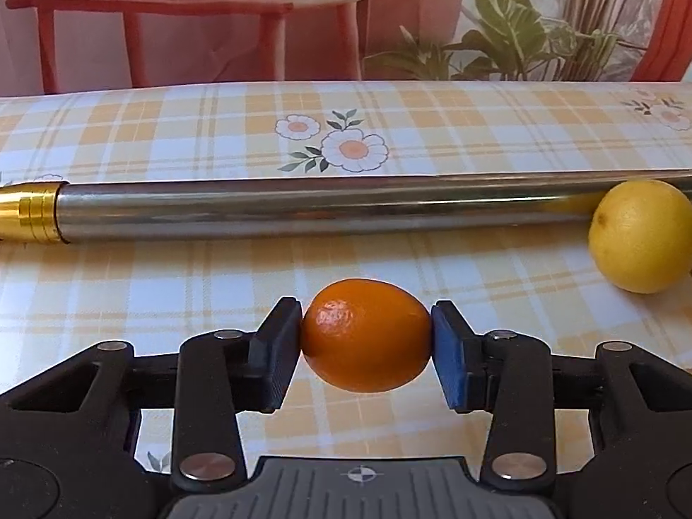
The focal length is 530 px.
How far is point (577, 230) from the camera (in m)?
0.27
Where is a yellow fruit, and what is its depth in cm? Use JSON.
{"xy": [645, 235], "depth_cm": 21.2}
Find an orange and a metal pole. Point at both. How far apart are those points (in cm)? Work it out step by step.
Orange: pixel (366, 334), depth: about 12.8 cm
Metal pole: pixel (40, 213), depth: about 21.4 cm
Difference in the image plane: about 15.3 cm
Depth difference = 21.4 - 12.8 = 8.6 cm
Distance = sqrt(difference in the image plane^2 + depth difference^2) = sqrt(15.3^2 + 8.6^2) = 17.6 cm
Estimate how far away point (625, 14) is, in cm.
62.6
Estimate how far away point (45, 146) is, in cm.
28.6
